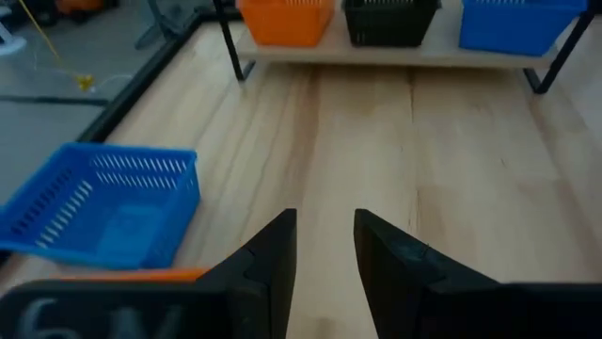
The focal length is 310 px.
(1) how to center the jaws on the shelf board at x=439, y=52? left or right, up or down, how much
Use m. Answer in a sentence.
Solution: Shift 0.158 m to the right and 0.067 m up.
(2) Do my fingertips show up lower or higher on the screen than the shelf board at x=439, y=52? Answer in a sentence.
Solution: The fingertips are lower in the picture.
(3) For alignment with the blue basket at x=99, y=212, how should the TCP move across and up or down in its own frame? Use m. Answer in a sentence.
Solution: The sideways and vertical offset from the gripper's axis to the blue basket at x=99, y=212 is 0.224 m to the left and 0.092 m down.
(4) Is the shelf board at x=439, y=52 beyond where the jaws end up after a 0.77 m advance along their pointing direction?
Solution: No
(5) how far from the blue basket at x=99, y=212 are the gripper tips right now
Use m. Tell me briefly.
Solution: Estimated at 0.305 m.
